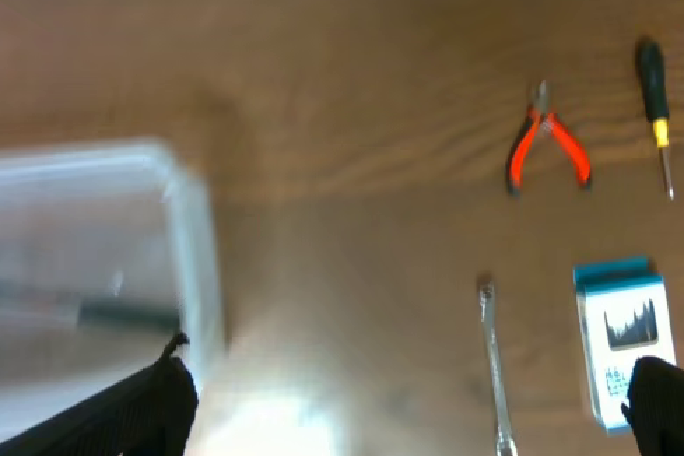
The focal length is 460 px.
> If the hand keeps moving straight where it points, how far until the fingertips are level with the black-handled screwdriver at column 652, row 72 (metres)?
0.373 metres.
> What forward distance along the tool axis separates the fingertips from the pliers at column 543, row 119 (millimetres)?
356 millimetres.
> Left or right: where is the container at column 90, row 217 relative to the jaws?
Left.
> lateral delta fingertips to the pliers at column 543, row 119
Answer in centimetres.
12.5 centimetres to the right.
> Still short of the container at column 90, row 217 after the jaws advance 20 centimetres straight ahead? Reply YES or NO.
YES.
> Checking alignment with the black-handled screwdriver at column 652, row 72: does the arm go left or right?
Right.
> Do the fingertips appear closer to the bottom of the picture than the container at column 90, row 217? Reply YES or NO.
YES.
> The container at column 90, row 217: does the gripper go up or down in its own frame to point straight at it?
Down.
